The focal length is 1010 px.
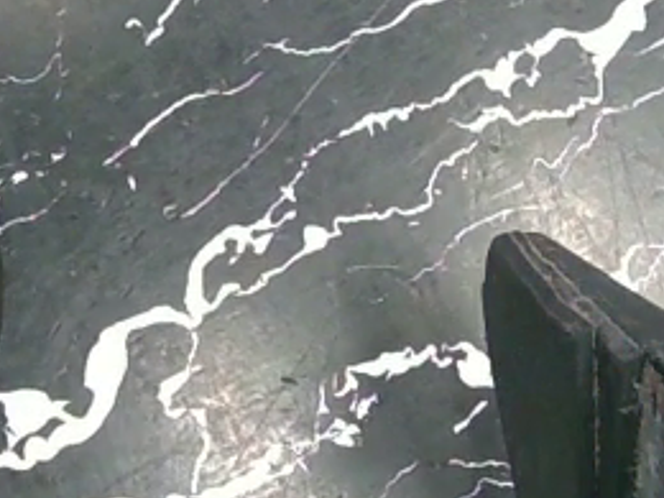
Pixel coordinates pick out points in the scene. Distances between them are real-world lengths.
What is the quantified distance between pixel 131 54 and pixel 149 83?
0.036ft

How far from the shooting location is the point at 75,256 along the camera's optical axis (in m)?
0.295

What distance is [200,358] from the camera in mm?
285

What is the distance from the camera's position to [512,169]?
27.7cm

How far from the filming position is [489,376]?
10.71 inches

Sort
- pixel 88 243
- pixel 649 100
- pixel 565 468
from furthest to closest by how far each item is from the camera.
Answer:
1. pixel 88 243
2. pixel 649 100
3. pixel 565 468

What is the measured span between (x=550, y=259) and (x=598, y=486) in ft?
0.110

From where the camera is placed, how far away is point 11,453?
0.291m

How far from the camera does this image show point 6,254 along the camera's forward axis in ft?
0.980

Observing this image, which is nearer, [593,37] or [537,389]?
[537,389]

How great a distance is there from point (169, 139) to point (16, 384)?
8.4 centimetres

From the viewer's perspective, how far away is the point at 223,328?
285 mm

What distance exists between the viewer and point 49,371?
29.2 centimetres

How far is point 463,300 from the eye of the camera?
0.276m

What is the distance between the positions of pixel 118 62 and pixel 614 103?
0.477 feet

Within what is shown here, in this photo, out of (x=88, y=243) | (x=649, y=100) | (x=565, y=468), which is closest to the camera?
(x=565, y=468)

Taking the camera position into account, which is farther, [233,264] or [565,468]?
[233,264]

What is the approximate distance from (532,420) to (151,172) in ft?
0.618

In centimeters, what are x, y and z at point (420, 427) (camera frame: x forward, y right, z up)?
(27.4, 2.3, -4.7)

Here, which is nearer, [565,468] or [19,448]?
[565,468]

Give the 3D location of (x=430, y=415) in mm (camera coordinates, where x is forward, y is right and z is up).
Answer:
(274, 26, -43)

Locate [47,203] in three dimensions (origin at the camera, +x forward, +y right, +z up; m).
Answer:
(0.298, -0.085, 0.014)

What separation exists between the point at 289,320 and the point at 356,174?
4.5 centimetres
